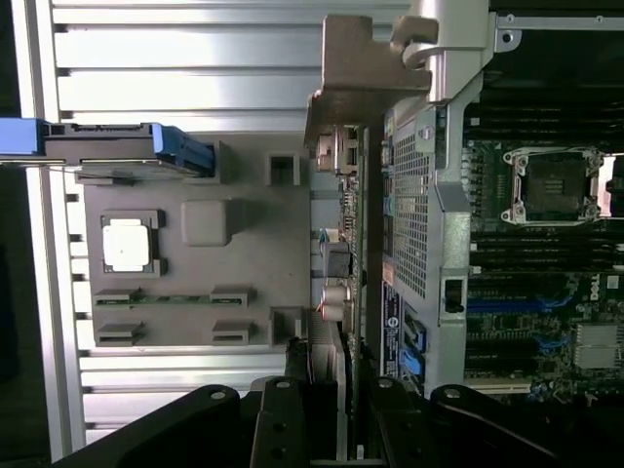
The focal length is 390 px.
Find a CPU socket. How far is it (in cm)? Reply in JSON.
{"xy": [556, 179], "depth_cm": 36.5}
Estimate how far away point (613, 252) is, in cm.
37.1
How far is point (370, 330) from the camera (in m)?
0.38
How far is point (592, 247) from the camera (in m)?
0.37
